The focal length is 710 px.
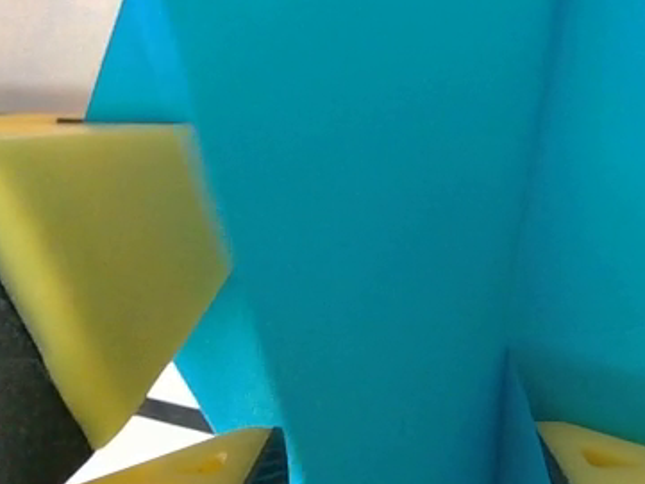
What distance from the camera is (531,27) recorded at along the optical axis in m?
0.075

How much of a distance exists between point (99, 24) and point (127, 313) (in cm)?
5.9

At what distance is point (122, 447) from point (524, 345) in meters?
0.077

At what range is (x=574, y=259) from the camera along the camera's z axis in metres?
0.083

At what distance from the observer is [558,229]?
0.083 metres

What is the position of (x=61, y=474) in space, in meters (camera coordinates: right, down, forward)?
(-0.027, 0.025, 0.079)

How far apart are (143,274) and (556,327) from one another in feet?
0.162

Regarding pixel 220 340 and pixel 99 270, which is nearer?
pixel 99 270

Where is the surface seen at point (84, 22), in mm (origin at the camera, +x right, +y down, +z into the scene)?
(-39, -37, 118)

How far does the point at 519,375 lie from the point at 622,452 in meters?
0.015

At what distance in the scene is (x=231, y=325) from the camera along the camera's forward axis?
112mm

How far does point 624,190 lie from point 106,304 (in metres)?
0.059

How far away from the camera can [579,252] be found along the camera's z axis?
82mm

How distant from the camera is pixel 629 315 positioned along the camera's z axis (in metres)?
0.081

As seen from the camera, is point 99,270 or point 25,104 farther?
point 25,104

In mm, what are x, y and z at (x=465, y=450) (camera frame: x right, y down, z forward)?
(17, 24, 82)

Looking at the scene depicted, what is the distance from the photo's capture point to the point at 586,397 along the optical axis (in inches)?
3.33

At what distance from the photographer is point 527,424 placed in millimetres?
84

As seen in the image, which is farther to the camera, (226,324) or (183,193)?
(226,324)

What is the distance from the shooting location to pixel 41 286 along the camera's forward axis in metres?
0.072

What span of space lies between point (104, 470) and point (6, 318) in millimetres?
70
